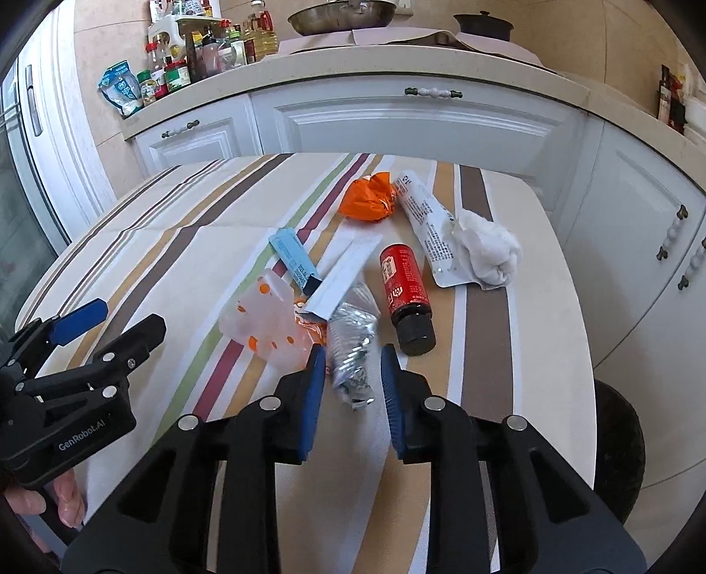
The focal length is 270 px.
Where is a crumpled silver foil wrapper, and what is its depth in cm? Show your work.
Location: (353, 348)
Edges: (326, 341), (371, 344)
Size in the image = √((371 - 326)² + (344 - 341)²) = 45 px
True size ≈ 2.3 cm
Depth = focal length · true size / size in the image = 270 · 2.3 / 45 = 13.8 cm
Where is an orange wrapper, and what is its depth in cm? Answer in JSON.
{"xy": [368, 198], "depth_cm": 20.8}
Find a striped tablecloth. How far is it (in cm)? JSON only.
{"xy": [212, 247], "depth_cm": 23.1}
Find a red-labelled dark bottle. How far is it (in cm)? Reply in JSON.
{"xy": [406, 291], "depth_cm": 14.9}
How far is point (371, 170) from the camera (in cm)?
32.0
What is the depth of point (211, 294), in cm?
18.7
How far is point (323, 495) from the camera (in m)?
0.095
